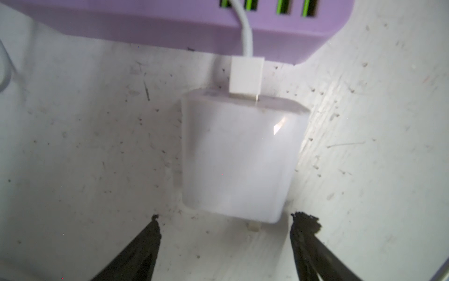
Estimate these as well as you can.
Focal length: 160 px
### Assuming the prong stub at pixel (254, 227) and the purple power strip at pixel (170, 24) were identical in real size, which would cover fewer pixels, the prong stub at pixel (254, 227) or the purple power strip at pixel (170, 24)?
the prong stub

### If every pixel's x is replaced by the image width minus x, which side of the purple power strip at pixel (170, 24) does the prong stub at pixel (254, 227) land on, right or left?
left

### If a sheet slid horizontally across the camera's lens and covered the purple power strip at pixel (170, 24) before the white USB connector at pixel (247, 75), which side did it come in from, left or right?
left

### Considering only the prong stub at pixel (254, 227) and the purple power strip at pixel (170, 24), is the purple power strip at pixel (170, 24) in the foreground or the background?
the foreground

